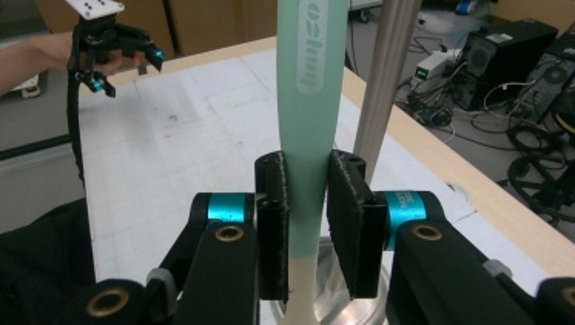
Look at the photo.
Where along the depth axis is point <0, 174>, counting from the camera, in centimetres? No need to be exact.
138

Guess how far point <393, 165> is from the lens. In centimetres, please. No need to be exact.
55

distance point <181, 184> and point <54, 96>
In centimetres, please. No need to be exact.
174

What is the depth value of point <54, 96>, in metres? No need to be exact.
1.79

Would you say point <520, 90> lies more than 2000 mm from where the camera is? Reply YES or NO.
NO

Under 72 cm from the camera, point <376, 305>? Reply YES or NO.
YES

